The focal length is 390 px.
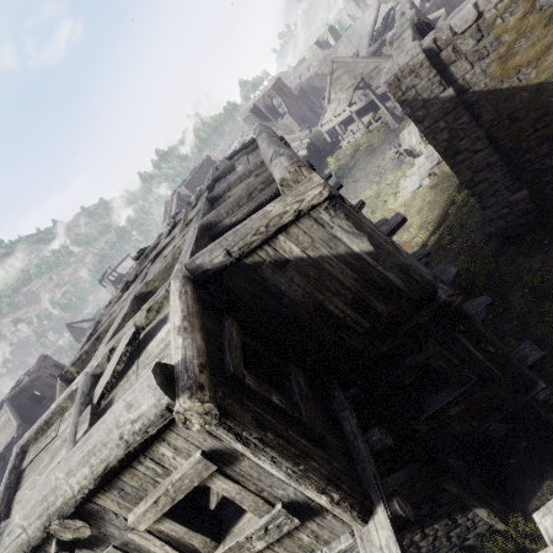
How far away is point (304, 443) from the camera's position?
15.1 feet

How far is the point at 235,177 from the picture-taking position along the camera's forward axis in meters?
9.68

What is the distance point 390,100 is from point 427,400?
35.1 meters

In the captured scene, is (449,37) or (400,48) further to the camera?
(400,48)

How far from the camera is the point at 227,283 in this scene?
5904 millimetres

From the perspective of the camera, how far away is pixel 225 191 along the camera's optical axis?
9.70 m

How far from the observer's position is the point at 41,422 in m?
6.46

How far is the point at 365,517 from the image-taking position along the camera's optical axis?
4.47m

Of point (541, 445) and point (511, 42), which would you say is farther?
point (511, 42)

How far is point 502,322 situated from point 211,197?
385 inches

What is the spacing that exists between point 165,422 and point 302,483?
5.41 ft

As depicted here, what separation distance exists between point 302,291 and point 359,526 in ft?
10.1

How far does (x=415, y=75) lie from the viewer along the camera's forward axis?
38.9 ft

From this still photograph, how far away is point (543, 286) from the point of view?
12378 millimetres

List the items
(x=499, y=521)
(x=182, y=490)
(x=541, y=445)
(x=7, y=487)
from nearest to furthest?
(x=182, y=490) → (x=7, y=487) → (x=499, y=521) → (x=541, y=445)

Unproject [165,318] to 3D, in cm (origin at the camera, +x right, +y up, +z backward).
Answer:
(-160, -60, -552)

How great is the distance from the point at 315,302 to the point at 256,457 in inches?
102

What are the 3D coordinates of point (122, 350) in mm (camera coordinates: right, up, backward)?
(-2147, -1029, -5323)

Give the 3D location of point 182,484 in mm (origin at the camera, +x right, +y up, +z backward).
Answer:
(-1006, -2213, -4074)

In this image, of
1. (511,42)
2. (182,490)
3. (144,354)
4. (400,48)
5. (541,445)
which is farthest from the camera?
(400,48)

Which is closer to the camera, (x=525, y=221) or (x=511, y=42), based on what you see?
(x=511, y=42)

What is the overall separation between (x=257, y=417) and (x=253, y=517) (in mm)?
1366

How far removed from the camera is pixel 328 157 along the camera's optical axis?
41.6 metres
